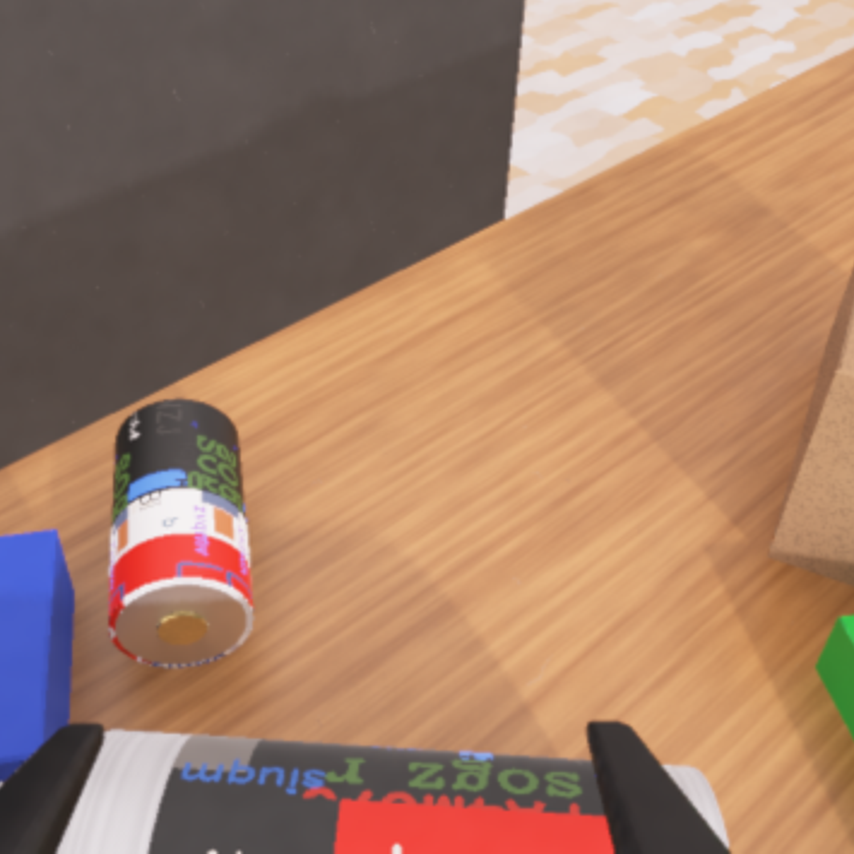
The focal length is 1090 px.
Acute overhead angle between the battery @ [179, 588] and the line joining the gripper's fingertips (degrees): 80
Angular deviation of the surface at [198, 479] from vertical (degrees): 67
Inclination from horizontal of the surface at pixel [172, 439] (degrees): 1
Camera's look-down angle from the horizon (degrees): 43
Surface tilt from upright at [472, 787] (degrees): 65
